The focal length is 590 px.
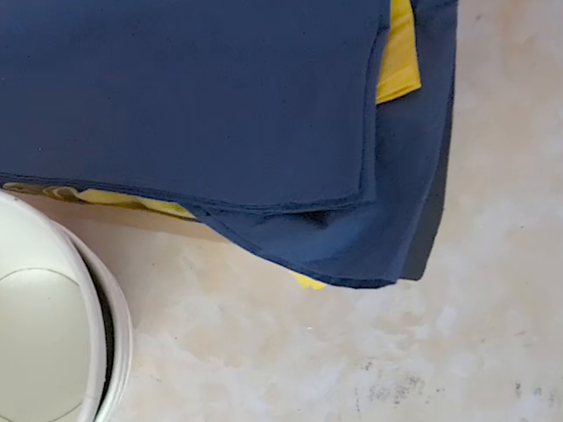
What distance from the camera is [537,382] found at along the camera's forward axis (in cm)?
33.7

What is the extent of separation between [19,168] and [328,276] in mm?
149

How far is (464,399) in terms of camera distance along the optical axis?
331mm

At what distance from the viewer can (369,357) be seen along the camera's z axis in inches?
12.97

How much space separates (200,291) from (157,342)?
35 millimetres

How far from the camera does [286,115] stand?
0.28 metres

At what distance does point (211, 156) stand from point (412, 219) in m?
0.09

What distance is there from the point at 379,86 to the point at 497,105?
0.11 metres

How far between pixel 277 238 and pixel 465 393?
0.440ft

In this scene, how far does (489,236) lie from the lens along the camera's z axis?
1.149ft

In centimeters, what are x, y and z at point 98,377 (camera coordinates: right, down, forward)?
(-4.9, 4.2, 15.1)

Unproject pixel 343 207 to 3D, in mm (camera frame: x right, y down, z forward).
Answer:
(22, -1, 262)

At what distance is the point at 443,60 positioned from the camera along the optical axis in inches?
11.34

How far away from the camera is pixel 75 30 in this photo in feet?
0.98

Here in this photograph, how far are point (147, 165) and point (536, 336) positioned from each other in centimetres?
20.8

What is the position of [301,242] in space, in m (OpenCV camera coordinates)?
(0.006, 0.013, 0.262)

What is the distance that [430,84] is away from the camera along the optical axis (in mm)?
281

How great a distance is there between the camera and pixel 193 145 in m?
0.28
